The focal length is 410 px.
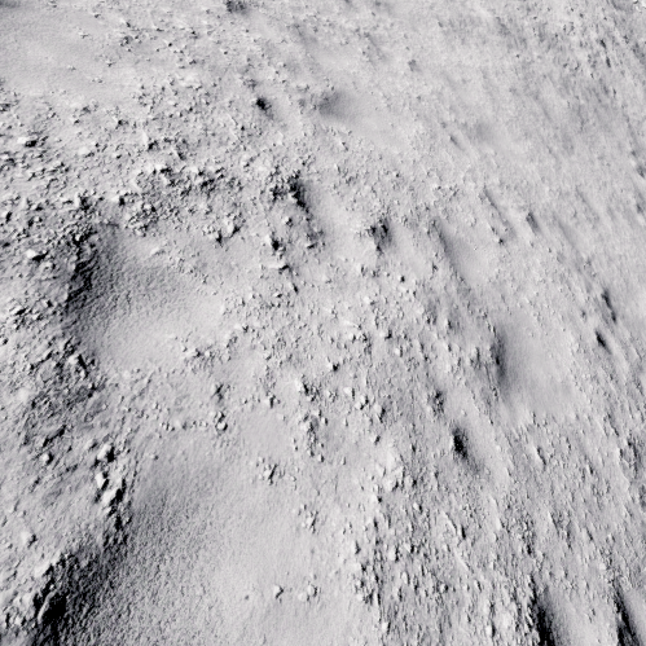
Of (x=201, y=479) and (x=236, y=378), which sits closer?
(x=201, y=479)

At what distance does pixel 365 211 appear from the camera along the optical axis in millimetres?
4658

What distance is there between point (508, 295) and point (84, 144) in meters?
5.02

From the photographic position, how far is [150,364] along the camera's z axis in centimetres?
257

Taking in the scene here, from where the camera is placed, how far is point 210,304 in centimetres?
299

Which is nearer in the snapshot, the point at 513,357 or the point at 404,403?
the point at 404,403

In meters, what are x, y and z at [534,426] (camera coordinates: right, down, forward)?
(2.20, 1.06, 4.29)

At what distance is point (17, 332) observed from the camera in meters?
2.30

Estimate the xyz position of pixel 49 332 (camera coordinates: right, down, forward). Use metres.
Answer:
(-1.51, 0.04, 2.38)

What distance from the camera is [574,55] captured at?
15.5 m

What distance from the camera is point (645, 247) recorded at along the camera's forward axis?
9574mm

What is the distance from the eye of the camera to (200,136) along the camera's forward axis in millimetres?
3853

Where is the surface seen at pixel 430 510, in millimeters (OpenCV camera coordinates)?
(786, 1349, 3080)

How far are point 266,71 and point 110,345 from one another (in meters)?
4.34

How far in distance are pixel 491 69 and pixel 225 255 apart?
1123 cm

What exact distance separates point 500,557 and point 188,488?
241 centimetres

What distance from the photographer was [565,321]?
5.93m

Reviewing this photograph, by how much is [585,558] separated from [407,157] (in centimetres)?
523

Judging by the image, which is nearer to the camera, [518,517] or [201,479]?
[201,479]

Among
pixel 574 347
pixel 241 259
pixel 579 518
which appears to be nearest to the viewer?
pixel 241 259

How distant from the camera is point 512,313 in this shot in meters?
5.29

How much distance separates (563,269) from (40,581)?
24.7 ft

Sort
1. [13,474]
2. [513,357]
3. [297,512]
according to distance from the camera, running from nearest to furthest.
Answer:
[13,474] < [297,512] < [513,357]
